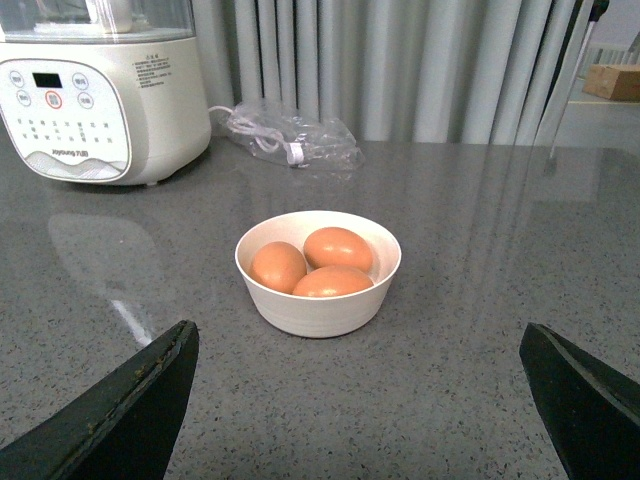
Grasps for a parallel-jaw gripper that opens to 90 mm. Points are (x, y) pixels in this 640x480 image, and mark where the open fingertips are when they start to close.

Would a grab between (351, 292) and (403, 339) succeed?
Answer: Yes

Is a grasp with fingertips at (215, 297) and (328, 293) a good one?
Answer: Yes

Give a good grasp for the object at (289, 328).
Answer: [[231, 263], [326, 288]]

